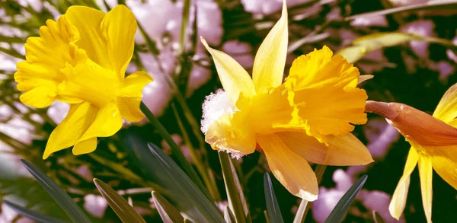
(1) Which is the more faraway one, the green stem at [174, 148] or pixel [94, 132]?
Solution: The green stem at [174, 148] is farther.
(2) Depth to the yellow petal at [329, 153], please. A rough figure will do.
Solution: About 33 cm.
(3) Pixel [337, 74] closer than 18 cm to the lens? Reply YES or NO.
Solution: NO.
(4) how far away is pixel [85, 36] from the camera in this shot
A rough figure will do.
Solution: 34 cm from the camera.
(5) What distance is pixel [263, 119] from the camera at? A rough figure will do.
Solution: It's 31 cm away.
(6) Q: distance between the yellow petal at [329, 153] and the green stem at [174, 148]? A rough figure will do.
Solution: I'd say 9 cm.
